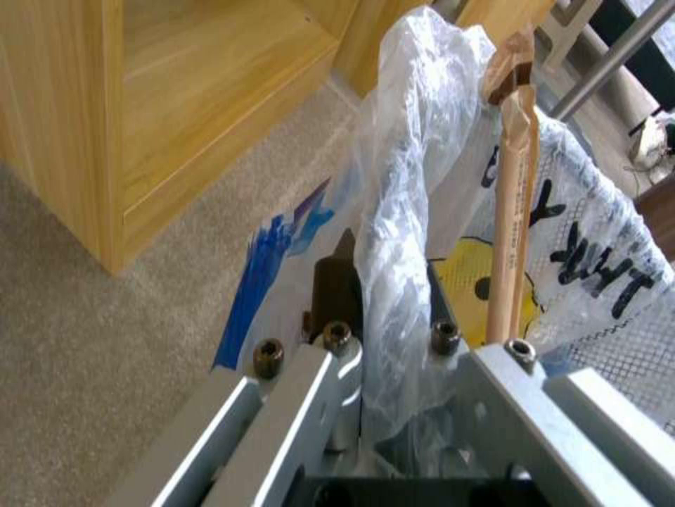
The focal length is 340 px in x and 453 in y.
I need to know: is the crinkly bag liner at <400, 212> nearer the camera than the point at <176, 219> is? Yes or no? Yes
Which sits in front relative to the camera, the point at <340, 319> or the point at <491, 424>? The point at <491, 424>
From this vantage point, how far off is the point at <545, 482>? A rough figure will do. Around 6 cm
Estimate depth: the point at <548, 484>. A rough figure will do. Around 6 cm
